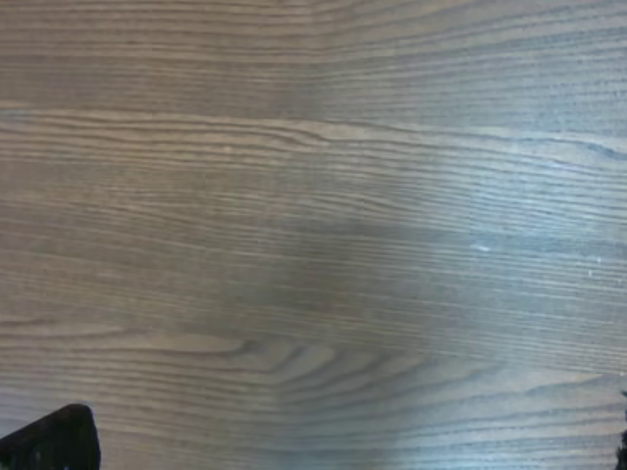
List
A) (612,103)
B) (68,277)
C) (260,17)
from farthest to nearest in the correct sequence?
(68,277) > (260,17) > (612,103)

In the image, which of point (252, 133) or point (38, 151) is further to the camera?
point (38, 151)

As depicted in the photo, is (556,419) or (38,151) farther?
(38,151)

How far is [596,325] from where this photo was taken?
352mm

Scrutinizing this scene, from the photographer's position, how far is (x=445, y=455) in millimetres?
374

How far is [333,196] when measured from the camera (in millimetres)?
388

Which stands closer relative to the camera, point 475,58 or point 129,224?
point 475,58

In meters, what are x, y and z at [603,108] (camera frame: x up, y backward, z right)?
(0.086, -0.350, 0.197)

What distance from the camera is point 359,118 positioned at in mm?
384

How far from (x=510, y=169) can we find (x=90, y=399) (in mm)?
360

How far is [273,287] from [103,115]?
0.184m

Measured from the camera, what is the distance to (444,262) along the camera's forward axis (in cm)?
37.3

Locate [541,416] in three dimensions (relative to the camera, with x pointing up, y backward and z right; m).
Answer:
(-0.127, -0.360, 0.161)

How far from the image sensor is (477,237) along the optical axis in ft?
1.206

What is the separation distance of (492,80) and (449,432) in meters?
0.251

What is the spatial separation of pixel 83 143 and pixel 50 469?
38.3cm

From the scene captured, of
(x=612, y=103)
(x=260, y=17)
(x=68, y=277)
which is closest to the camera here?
(x=612, y=103)

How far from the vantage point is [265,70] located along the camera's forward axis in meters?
0.398

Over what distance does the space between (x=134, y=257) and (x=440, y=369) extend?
242 millimetres

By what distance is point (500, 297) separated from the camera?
14.37 inches

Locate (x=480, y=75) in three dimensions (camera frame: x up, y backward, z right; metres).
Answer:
(0.111, -0.366, 0.116)

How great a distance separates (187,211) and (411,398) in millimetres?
213

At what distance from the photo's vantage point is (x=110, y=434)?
0.427 meters
